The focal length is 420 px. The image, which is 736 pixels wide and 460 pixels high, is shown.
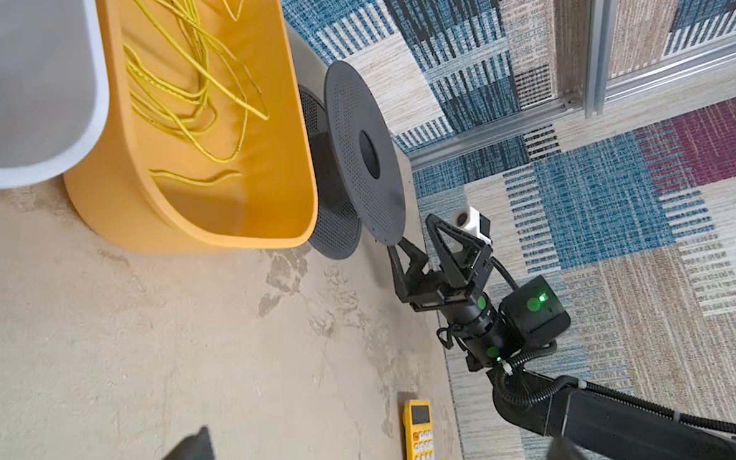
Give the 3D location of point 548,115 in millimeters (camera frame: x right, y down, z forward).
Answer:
(375, -223, 854)

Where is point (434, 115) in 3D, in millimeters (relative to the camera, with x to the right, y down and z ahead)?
(133, -216, 835)

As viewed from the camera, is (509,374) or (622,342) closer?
(509,374)

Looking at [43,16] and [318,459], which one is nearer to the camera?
[43,16]

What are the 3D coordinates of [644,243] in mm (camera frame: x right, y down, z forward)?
(499, 21, 743)

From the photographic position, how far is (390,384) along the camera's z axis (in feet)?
1.749

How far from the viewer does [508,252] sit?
2.779 ft

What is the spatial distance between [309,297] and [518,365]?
25.9 centimetres

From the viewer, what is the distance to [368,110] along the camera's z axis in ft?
1.638

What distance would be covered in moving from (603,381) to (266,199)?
68.8 cm

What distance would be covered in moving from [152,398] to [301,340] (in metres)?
0.155

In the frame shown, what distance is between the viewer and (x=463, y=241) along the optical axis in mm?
489

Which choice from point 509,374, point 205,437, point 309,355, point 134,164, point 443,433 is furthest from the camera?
point 443,433

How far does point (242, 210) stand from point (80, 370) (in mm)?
155

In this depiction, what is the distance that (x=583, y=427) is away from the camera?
0.452 metres

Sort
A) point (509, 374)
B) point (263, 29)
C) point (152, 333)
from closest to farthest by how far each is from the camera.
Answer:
point (152, 333)
point (263, 29)
point (509, 374)

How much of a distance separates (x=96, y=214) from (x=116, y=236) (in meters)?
0.014

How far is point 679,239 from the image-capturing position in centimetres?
72.0

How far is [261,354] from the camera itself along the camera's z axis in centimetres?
32.7

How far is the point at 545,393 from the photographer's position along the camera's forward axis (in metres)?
0.464

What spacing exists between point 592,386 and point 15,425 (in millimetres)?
507

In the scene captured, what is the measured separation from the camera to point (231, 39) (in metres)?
0.358

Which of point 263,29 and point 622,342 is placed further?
point 622,342
